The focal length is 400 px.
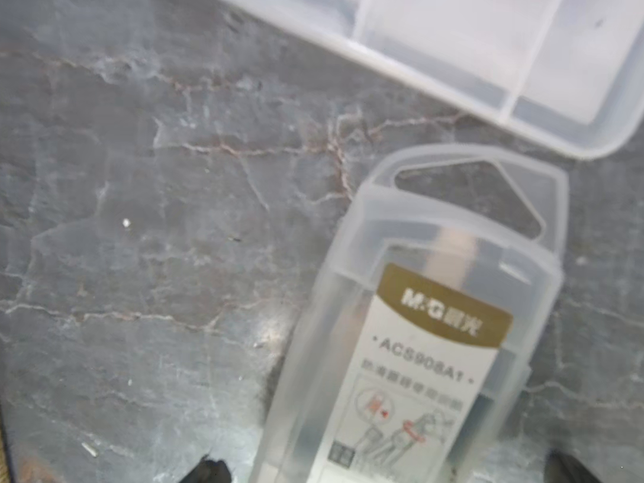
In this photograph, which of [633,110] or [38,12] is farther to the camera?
[38,12]

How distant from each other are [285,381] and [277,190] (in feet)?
0.151

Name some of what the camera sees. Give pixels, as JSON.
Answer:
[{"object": "label", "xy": [438, 341]}]

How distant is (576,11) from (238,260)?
8.6 centimetres

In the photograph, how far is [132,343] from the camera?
0.385ft

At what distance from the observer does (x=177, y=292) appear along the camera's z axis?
10.9cm

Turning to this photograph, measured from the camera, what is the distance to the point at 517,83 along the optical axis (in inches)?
2.82

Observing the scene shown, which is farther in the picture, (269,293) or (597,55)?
(269,293)

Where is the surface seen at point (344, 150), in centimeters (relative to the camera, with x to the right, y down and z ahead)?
(0.5, -1.8, 8.6)

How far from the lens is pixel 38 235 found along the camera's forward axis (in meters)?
0.119

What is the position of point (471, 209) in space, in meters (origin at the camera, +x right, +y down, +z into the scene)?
(0.032, -0.006, 0.080)

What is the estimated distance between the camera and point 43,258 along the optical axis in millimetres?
120

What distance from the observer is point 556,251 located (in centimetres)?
7.6

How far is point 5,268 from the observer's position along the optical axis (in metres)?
0.125

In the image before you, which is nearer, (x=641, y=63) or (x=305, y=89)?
(x=641, y=63)

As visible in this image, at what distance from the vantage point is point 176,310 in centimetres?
11.0

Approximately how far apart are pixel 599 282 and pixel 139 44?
0.110 meters

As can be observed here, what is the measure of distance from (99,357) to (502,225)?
0.370 feet
